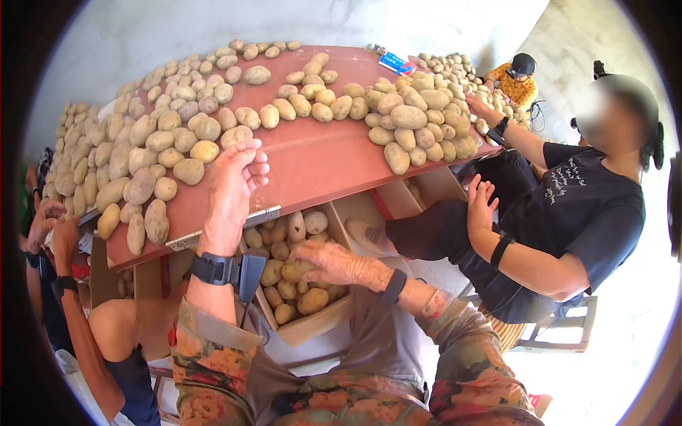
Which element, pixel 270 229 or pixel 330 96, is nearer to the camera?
pixel 330 96

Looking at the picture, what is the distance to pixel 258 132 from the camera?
0.484m

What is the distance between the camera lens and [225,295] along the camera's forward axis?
0.739 feet

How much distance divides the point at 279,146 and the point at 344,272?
1.087 feet

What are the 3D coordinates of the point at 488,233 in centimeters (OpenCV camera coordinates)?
(28.6, 5.3, 39.2)

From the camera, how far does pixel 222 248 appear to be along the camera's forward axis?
0.221 m

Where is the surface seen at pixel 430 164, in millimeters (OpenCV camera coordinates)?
(225, -127, 594)

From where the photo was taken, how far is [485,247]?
0.390m

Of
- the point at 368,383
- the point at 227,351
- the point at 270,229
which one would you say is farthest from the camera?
the point at 270,229

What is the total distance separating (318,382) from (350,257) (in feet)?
0.824

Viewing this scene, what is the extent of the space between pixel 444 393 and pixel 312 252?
0.305 m

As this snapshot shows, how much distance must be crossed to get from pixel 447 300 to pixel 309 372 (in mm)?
566

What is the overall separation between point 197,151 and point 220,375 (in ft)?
1.399

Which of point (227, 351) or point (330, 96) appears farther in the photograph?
point (330, 96)

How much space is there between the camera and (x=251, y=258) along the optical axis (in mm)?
241

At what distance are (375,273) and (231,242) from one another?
0.727ft

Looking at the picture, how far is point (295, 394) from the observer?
279mm

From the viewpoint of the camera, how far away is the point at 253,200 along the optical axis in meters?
0.405

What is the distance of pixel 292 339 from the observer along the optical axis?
0.494 metres

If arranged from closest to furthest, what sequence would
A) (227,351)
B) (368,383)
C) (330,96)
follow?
(227,351)
(368,383)
(330,96)

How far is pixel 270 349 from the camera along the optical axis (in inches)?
23.63

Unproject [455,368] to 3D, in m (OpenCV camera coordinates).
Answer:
(0.144, 0.225, 0.219)

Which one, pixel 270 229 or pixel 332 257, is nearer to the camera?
pixel 332 257
